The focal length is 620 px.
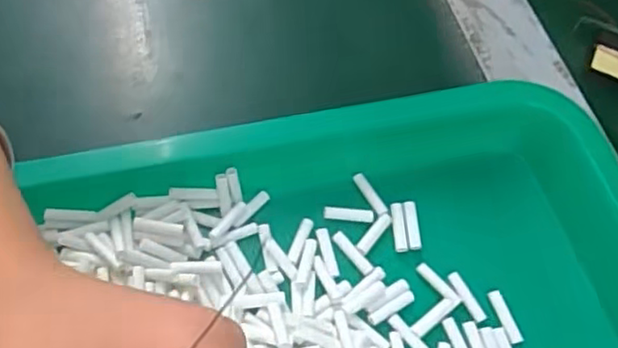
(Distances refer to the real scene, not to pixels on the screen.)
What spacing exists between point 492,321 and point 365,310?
0.182ft

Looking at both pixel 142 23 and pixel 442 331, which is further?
pixel 142 23

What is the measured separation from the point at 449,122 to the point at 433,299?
8.3cm

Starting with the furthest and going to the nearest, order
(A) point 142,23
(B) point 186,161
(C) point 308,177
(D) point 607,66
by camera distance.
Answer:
1. (D) point 607,66
2. (A) point 142,23
3. (C) point 308,177
4. (B) point 186,161

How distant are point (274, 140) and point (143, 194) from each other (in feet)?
0.21

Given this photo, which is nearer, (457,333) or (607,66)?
(457,333)

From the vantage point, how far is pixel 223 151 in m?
0.28

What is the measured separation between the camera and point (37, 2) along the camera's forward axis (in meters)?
0.34

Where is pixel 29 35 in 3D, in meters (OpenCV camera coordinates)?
(-0.155, -0.076, 0.324)

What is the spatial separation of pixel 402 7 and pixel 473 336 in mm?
191

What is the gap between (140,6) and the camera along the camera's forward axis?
1.136ft

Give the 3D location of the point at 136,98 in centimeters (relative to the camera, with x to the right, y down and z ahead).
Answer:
(-9.2, -4.0, 32.2)

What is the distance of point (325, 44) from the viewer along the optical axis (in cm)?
37.0

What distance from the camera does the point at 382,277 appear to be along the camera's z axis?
29.2 cm

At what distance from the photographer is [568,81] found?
0.37 m

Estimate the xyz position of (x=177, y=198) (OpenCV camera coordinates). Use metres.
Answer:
(-0.061, 0.011, 0.285)

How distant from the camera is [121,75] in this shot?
326mm

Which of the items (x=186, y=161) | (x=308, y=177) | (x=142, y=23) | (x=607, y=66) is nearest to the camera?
(x=186, y=161)

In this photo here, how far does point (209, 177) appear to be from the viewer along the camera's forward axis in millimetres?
286

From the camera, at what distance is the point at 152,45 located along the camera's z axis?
1.108 ft

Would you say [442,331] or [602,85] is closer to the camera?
[442,331]

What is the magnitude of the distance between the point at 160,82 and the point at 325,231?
0.12m

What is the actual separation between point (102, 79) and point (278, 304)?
0.498 ft
